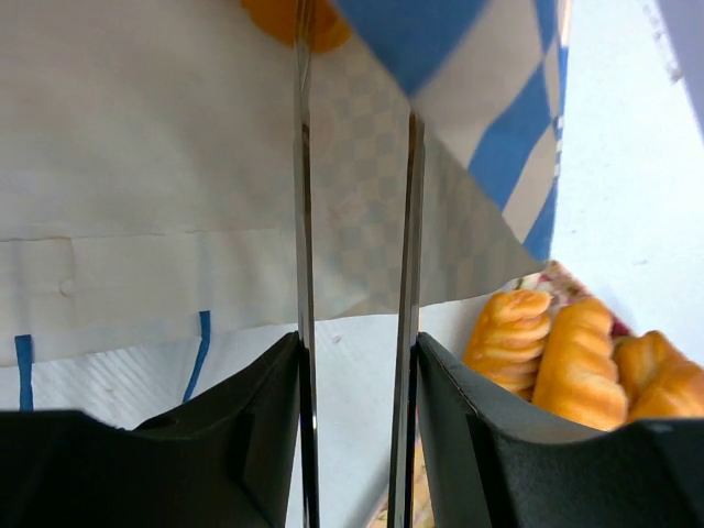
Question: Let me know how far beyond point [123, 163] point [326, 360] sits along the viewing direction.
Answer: 5.0 centimetres.

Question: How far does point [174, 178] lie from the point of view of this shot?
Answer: 22.7 centimetres.

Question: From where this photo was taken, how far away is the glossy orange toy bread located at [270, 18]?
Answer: 22.6 centimetres.

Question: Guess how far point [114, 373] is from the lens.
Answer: 22.6 centimetres.

